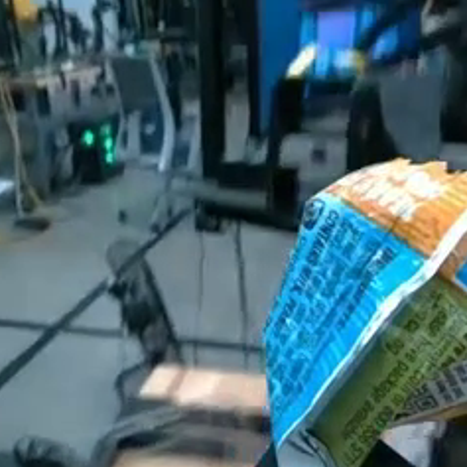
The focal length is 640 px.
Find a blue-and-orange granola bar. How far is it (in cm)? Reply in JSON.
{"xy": [397, 320], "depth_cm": 7.3}
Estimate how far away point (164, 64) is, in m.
4.048
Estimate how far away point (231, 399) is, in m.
0.792
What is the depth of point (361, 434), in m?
0.079
